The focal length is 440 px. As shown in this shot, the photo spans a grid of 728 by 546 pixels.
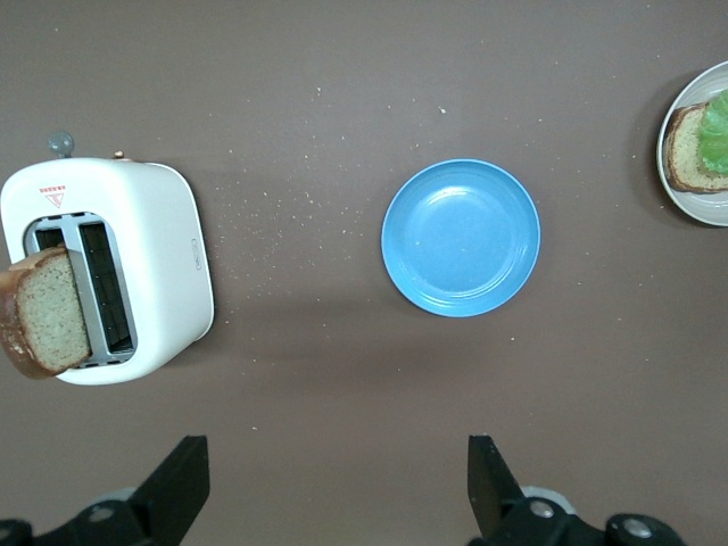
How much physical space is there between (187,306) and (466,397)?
38.5 centimetres

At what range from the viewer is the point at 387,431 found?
62.1 centimetres

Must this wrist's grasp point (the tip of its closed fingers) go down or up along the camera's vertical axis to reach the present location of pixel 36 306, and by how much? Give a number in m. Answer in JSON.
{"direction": "up", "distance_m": 0.038}

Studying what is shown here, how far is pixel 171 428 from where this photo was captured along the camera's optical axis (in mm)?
619

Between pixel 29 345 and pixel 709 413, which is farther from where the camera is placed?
pixel 709 413

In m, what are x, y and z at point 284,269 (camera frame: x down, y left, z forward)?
(-0.011, 0.109, 0.579)

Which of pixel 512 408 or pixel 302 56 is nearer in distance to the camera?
pixel 302 56

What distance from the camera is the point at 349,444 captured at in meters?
0.625

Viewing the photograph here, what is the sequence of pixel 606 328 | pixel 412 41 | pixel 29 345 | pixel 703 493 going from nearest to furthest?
pixel 29 345
pixel 412 41
pixel 606 328
pixel 703 493

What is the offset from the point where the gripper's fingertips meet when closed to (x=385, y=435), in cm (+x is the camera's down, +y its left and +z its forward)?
(16.0, -3.5, 45.8)

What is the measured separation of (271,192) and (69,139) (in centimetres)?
21.9

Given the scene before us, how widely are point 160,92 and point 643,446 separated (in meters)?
0.807

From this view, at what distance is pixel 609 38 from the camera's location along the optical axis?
531 millimetres

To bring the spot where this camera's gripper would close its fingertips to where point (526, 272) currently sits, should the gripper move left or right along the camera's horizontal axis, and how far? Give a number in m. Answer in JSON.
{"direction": "right", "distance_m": 0.211}

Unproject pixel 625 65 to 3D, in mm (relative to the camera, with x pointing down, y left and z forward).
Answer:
(-261, -316, 537)

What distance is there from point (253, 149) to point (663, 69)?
0.517 m

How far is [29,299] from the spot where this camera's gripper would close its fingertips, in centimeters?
33.8

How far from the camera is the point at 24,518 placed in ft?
2.108

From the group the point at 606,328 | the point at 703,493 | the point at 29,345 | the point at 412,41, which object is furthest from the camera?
the point at 703,493

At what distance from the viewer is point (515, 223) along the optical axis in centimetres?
55.7

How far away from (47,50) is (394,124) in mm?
430

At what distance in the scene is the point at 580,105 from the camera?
54.5 centimetres

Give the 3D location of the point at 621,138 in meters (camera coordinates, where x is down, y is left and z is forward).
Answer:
(-0.176, -0.321, 0.552)

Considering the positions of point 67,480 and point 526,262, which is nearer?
point 526,262

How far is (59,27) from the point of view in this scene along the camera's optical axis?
526 millimetres

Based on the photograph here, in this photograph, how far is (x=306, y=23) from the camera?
1.727ft

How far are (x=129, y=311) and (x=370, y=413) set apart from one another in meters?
0.342
